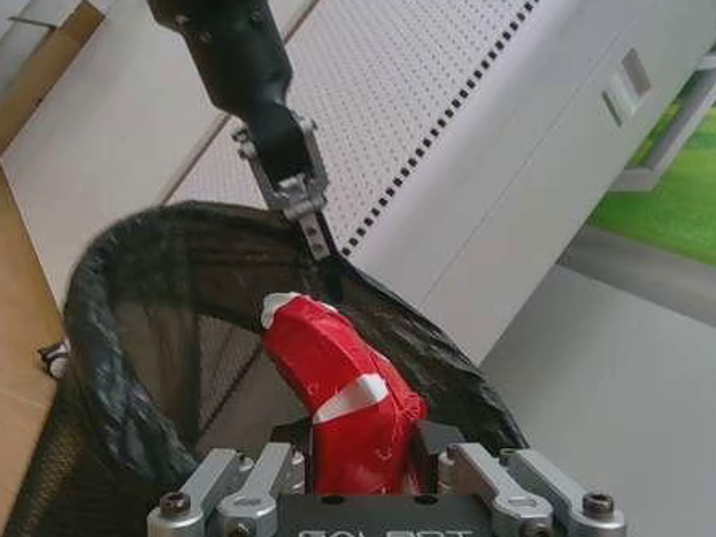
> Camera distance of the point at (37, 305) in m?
roughly 1.332 m
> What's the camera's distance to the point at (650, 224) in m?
roughly 1.055 m
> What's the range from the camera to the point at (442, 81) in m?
roughly 0.754 m
